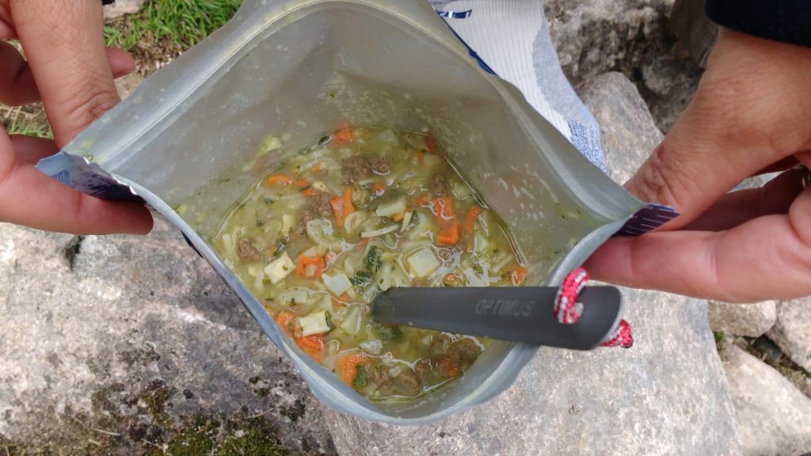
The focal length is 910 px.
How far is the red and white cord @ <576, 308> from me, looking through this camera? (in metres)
0.250 metres.
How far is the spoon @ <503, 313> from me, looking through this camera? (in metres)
0.269 metres.
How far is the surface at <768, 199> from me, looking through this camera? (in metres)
0.347 metres.
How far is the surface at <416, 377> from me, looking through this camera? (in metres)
0.361 metres.
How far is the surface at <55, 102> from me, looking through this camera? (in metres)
0.322 metres.
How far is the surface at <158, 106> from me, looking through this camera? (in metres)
0.307 metres.
